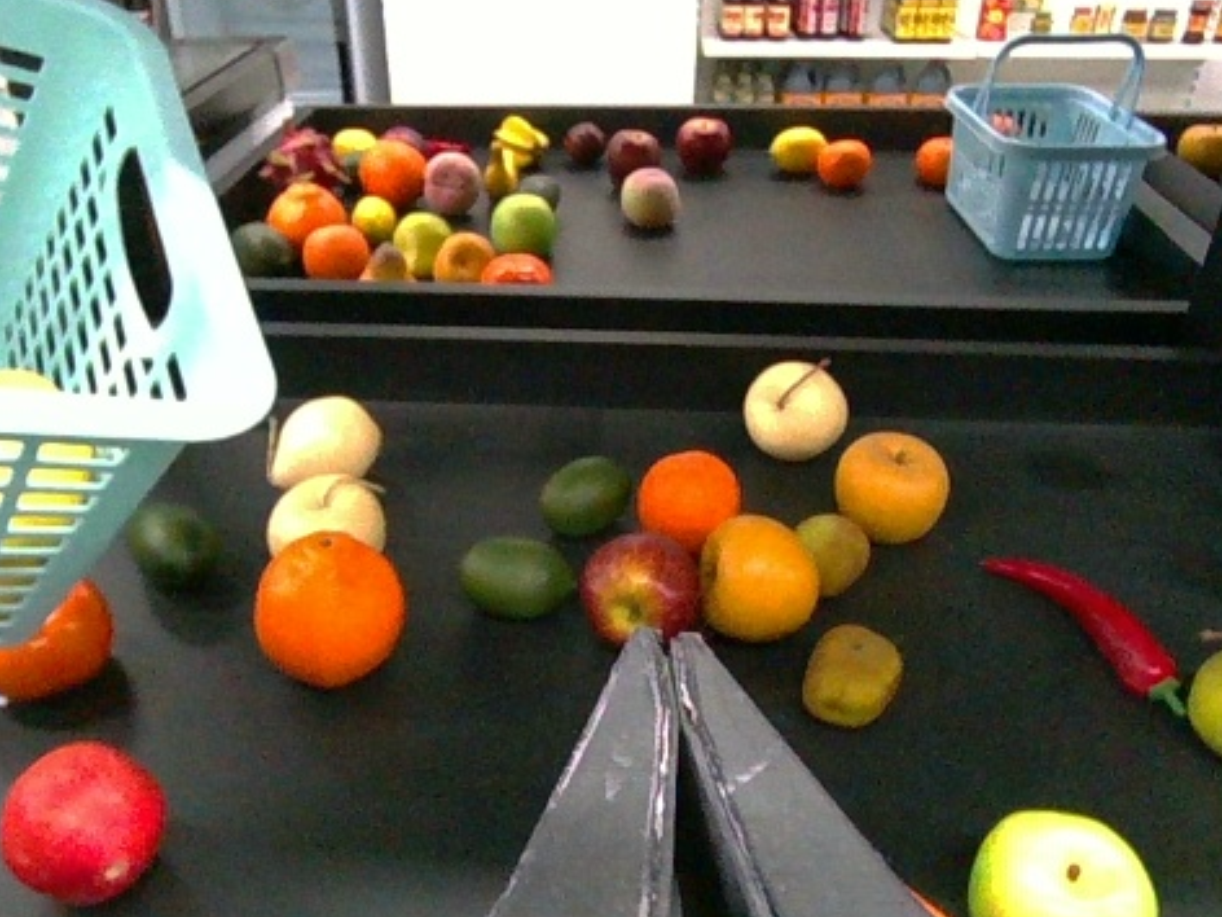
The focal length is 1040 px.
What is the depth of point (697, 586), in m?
0.705
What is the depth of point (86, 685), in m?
0.681
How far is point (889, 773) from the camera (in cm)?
61.5
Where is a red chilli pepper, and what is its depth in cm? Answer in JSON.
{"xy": [1117, 628], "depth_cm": 68.8}
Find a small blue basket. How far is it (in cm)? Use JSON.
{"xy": [1039, 167], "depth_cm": 128.4}
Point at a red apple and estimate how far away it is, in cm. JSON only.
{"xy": [84, 822], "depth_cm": 51.6}
